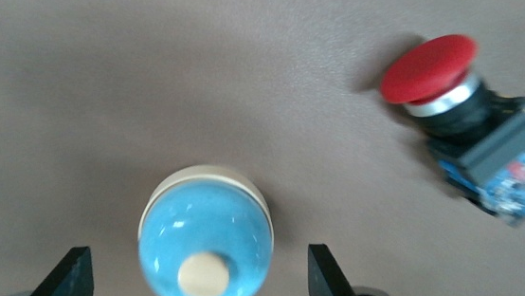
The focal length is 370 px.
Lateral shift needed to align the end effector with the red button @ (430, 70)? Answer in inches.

4 in to the right

